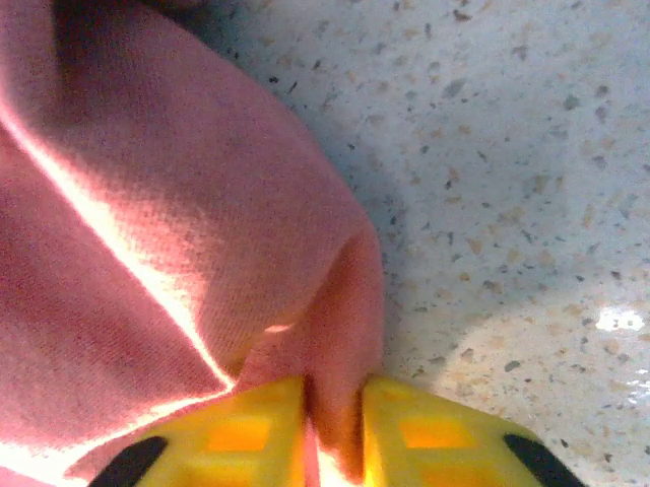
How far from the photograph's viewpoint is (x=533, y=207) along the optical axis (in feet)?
0.249

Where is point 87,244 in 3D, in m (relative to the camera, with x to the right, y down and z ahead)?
(-0.056, -0.001, 0.092)

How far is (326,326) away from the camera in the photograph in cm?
8.4

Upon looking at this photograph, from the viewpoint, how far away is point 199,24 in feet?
0.298

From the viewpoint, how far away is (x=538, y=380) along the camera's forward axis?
0.083m

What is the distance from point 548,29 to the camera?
6.9cm

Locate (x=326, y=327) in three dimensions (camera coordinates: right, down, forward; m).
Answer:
(0.000, 0.017, 0.084)

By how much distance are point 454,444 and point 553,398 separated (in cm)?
2.8

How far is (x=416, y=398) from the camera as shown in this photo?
0.077 m

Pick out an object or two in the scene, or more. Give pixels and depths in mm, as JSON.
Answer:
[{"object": "pink cloth", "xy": [152, 254], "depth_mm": 72}]

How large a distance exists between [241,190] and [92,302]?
4.8 centimetres

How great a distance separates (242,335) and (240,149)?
0.119 ft

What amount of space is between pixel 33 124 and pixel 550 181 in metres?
0.094

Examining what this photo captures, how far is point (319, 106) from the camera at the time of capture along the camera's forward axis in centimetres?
8.6

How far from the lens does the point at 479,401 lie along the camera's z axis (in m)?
0.088
